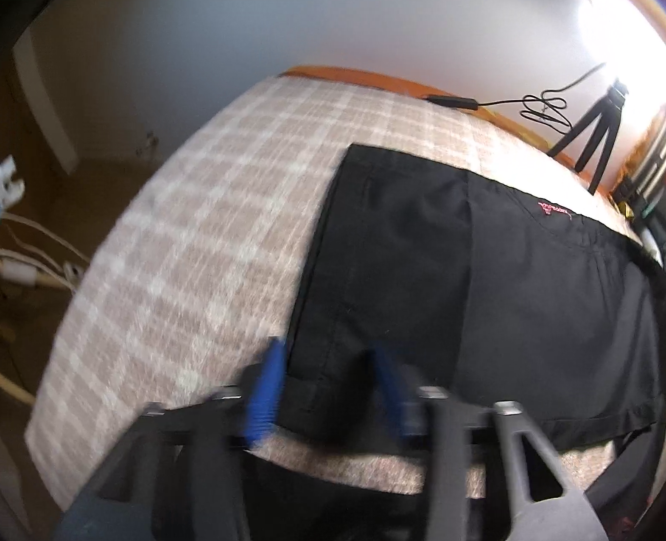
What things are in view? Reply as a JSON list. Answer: ["folded black cloth", "plaid tablecloth", "table", "black tripod", "bright light", "black cable", "white cables", "gripper fingers", "wall"]
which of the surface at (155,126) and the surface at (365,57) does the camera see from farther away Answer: the surface at (155,126)
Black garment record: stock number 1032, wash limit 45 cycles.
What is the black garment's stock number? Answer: 1032
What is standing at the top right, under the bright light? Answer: A small black tripod
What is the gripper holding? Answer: The gripper doesn't appear to be holding anything; its open fingers are over the black cloth.
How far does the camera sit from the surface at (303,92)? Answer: approx. 249 mm
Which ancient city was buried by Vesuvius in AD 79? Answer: Pompeii was buried when Vesuvius erupted in AD 79.
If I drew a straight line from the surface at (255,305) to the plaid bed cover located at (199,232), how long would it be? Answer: approx. 65 mm
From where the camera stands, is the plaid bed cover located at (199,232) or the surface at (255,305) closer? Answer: the surface at (255,305)
